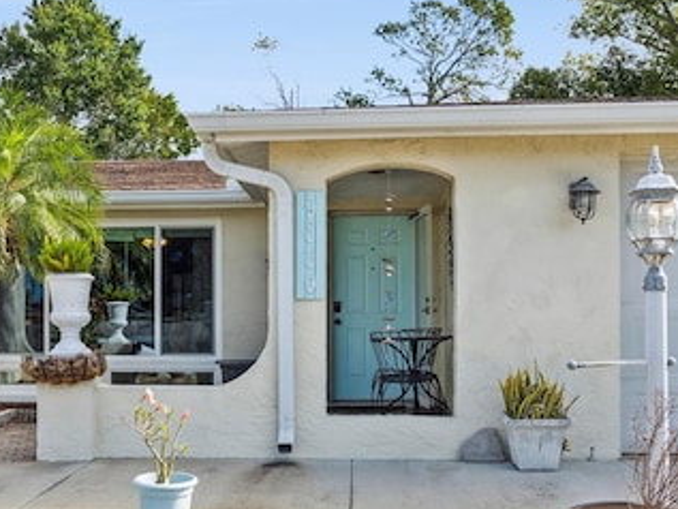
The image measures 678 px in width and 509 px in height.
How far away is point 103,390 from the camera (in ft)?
25.9

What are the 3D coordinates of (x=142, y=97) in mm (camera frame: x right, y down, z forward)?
(-7063, -5632, 29568)

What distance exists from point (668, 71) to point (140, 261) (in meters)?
16.0

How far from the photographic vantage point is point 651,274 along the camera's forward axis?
16.7 ft

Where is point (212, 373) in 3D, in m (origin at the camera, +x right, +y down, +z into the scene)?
(-1.75, 1.63, 11.46)

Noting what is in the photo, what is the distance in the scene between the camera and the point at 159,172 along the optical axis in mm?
12923

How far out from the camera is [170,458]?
6004 millimetres

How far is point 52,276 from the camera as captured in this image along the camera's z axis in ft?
25.4

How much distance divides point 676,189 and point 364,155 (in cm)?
341

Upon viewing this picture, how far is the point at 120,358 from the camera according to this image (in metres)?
11.4

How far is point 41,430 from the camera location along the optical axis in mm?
7669

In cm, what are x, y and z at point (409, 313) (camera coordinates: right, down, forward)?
(95, 81, 1165)

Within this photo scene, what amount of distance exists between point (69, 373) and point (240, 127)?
275 centimetres

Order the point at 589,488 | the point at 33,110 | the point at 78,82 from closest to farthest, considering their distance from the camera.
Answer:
the point at 589,488 < the point at 33,110 < the point at 78,82

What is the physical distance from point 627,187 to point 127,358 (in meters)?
6.81

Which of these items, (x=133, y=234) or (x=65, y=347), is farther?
(x=133, y=234)

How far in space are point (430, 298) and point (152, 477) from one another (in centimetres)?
614

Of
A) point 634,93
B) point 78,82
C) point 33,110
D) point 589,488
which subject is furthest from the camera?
point 78,82

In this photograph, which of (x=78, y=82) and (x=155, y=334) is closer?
(x=155, y=334)

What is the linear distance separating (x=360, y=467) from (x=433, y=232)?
4.22 meters

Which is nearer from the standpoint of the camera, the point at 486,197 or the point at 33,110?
the point at 486,197

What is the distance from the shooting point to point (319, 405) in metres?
7.91

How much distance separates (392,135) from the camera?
7.68m
